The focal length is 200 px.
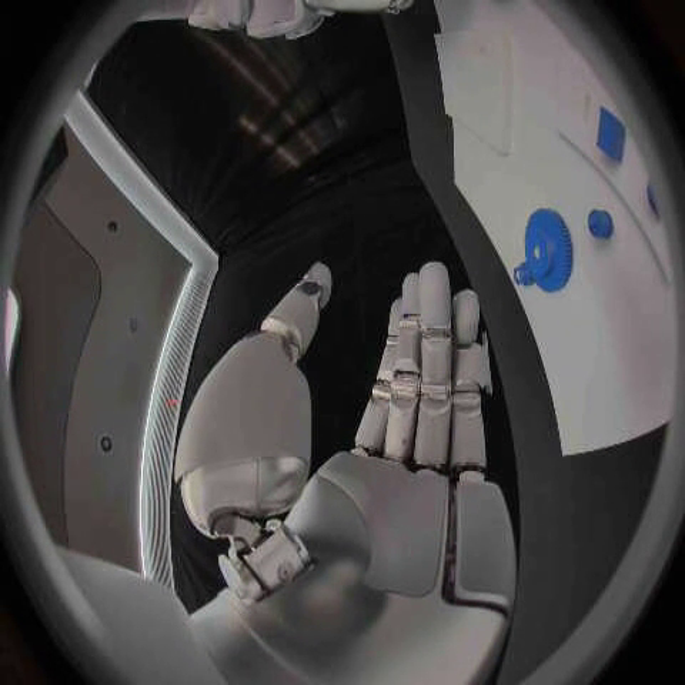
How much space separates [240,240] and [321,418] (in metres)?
1.42

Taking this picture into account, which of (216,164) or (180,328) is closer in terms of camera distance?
(216,164)

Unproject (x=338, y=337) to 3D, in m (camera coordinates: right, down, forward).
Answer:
(-0.028, -0.016, 0.819)

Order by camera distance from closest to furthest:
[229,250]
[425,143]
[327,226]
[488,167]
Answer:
1. [488,167]
2. [425,143]
3. [327,226]
4. [229,250]

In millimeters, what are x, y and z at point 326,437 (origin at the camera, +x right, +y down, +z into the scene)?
(-76, 299, 722)

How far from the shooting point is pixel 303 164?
1036 mm

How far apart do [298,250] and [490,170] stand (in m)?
1.06

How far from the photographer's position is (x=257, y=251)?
127.2 centimetres

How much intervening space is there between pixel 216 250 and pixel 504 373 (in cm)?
200.0

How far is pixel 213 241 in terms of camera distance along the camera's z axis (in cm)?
138.1

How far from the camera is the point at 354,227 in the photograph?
3.160 feet

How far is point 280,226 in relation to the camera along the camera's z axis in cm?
124.7

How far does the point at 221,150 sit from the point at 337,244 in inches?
35.74

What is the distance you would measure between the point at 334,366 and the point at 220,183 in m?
1.27

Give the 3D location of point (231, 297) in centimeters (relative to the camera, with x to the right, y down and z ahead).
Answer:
(-82.3, -25.8, 124.8)

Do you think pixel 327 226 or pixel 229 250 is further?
pixel 229 250

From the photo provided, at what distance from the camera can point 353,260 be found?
905 millimetres

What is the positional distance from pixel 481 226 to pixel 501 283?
0.273 ft

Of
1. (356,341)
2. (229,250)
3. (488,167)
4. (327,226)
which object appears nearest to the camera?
(488,167)

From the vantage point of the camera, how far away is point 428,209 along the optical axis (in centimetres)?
82.0

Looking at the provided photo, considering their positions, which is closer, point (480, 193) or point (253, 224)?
point (480, 193)

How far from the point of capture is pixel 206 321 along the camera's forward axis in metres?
1.33

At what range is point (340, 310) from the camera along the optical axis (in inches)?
33.63
